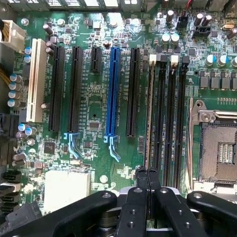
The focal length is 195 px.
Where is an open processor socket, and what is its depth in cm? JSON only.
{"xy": [225, 148], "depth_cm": 19.2}
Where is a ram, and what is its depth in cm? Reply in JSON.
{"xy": [149, 113], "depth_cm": 19.8}
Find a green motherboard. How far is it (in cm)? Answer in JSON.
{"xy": [91, 124], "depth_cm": 20.6}
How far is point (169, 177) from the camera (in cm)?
19.4
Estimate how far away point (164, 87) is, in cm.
19.8
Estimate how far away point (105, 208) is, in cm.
9.6
